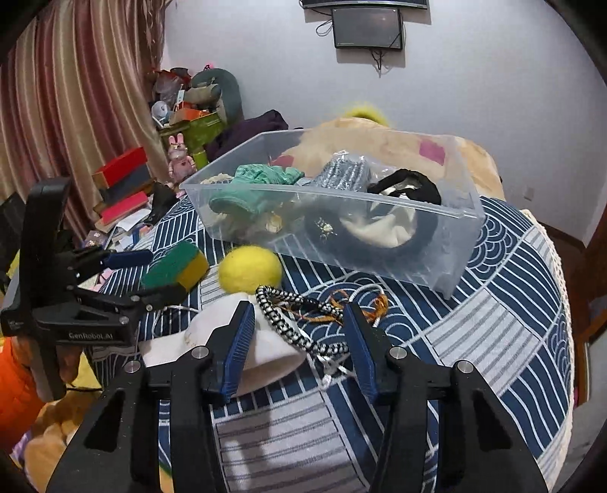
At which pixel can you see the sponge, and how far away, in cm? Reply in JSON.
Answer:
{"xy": [176, 266], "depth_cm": 19.3}

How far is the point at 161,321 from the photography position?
0.604 ft

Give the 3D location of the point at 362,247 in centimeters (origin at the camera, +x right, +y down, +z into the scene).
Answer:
(4.7, -0.3, 16.1)

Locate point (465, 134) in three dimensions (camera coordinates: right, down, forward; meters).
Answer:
(1.034, -0.723, 1.023)

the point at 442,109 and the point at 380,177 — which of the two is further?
the point at 442,109

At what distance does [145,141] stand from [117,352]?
178.3 cm

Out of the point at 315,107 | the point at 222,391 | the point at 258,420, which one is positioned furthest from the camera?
the point at 315,107

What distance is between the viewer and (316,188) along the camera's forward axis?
0.145m

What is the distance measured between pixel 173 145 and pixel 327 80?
1.007 meters

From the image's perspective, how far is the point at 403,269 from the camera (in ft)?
0.513

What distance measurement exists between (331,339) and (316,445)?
2.79 inches

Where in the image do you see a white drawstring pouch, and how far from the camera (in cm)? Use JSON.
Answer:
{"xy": [273, 351], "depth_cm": 11.1}

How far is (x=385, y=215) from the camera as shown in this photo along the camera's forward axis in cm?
13.1

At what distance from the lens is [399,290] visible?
162mm

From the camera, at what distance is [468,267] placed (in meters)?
0.159

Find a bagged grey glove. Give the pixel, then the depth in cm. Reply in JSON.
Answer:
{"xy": [345, 171], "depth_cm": 20.7}

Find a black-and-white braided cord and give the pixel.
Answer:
[281, 325]

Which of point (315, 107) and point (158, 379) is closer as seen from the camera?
point (158, 379)

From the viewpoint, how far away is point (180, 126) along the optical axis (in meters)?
1.273

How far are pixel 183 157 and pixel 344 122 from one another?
73.0cm

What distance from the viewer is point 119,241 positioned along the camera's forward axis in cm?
66.9
